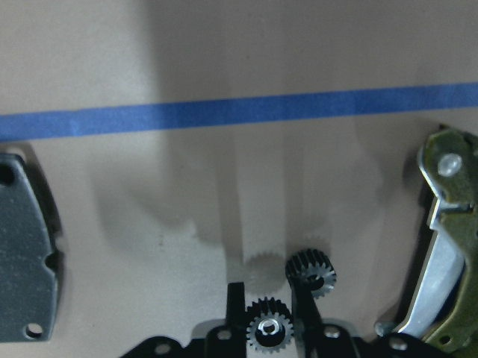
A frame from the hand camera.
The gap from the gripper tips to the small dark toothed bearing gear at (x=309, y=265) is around 3 cm.
